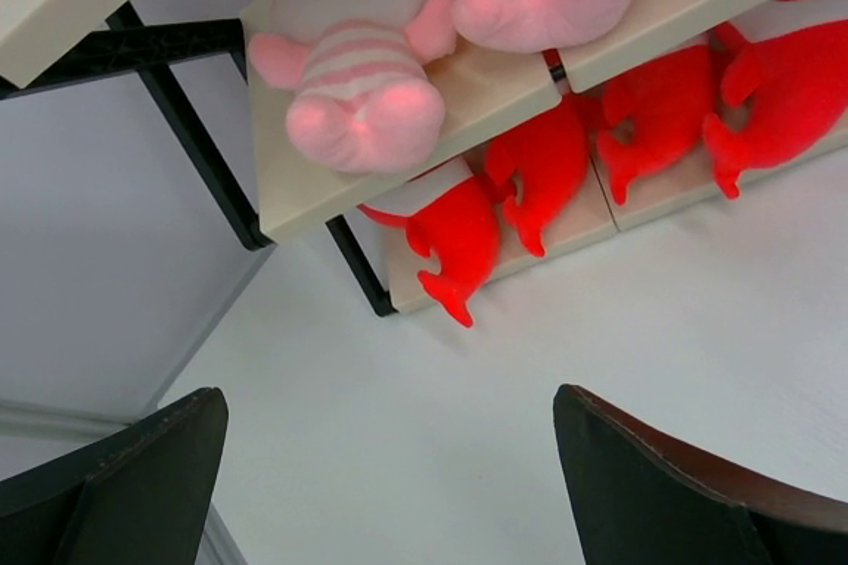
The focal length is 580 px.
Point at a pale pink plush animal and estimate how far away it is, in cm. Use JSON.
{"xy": [521, 12], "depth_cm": 29.9}
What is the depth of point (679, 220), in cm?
50.4
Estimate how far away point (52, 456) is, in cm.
69.3
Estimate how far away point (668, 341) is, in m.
0.484
